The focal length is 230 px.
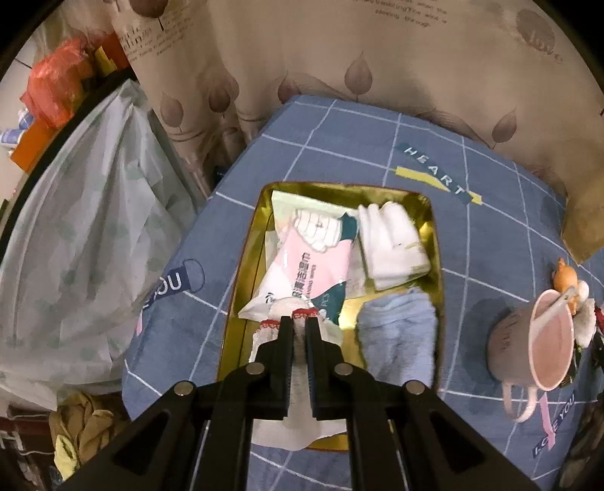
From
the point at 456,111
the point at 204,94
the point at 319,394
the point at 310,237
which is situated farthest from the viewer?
the point at 204,94

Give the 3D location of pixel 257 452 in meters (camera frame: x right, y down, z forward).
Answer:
(-0.040, 0.190, 0.168)

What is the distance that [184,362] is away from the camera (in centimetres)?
21.2

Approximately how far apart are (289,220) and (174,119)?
40.5 centimetres

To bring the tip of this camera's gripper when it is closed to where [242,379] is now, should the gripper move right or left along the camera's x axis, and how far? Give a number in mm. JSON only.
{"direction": "left", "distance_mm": 18}

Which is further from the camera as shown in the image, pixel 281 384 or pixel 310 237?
pixel 310 237

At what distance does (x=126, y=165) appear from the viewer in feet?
1.388

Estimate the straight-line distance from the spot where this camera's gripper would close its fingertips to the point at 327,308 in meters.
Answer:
0.065

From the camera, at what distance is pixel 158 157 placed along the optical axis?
483 mm

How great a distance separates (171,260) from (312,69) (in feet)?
1.340

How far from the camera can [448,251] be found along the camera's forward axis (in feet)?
0.751

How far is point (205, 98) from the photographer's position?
41.8cm

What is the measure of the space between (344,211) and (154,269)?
0.592m

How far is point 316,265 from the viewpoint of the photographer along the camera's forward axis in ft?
0.653

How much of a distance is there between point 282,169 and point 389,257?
185 mm

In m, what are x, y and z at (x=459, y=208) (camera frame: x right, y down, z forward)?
(0.216, -0.070, 0.248)

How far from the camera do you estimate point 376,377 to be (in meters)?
0.171

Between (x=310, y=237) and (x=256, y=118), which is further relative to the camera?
(x=256, y=118)

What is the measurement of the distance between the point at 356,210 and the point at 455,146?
25.8 cm

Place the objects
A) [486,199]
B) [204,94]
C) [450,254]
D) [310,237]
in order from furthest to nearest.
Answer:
[204,94], [486,199], [450,254], [310,237]

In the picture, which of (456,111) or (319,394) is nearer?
(319,394)

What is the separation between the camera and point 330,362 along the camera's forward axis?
8.3 centimetres

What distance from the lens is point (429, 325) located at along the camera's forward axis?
16.1 cm

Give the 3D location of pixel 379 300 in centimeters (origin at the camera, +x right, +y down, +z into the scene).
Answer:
(7.0, 3.4, 18.8)

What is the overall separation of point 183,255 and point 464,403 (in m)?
0.357

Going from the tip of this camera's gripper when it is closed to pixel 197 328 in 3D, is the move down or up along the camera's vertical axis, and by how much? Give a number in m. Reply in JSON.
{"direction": "down", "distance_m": 0.038}

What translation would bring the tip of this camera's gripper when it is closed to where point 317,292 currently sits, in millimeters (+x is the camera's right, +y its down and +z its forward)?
(16, -8, 62)
